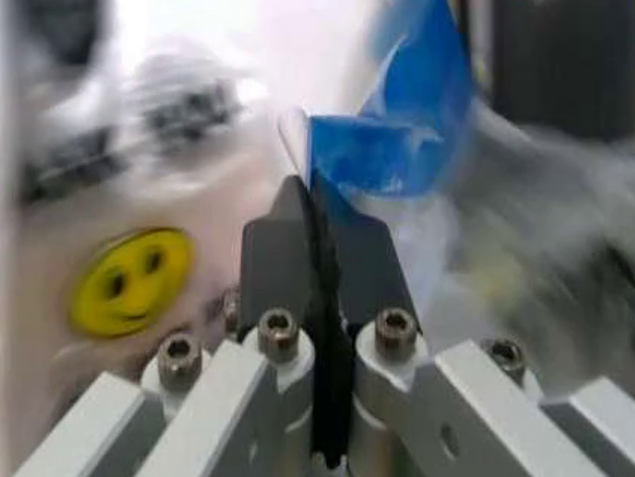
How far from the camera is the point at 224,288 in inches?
18.19

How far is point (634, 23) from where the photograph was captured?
753 millimetres

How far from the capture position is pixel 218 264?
452 millimetres

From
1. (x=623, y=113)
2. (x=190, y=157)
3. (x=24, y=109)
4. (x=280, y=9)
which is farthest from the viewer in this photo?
(x=623, y=113)

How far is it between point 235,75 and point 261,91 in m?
0.03

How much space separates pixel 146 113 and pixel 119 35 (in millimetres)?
51

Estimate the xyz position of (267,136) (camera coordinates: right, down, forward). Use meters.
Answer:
(-0.050, -0.075, 0.475)

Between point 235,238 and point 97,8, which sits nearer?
point 97,8

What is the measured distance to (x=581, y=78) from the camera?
0.75 meters

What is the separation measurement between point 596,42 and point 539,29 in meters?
0.08

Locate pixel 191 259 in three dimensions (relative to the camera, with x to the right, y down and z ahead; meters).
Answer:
(-0.112, 0.014, 0.427)

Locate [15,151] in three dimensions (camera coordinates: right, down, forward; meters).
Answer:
(-0.197, -0.042, 0.297)

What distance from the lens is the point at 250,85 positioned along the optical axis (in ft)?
1.50

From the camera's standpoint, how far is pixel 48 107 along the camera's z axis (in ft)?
1.10

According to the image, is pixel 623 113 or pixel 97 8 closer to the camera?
pixel 97 8

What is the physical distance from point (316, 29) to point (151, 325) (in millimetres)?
382

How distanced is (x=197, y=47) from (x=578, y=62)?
0.59 meters

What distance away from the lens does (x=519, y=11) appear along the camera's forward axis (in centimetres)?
76.1

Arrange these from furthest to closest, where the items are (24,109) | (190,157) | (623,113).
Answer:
(623,113) > (190,157) > (24,109)

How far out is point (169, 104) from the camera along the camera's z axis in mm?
396

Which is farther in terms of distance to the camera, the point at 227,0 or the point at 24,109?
the point at 227,0

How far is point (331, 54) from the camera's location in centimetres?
67.4

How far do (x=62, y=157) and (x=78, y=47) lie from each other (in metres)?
0.06
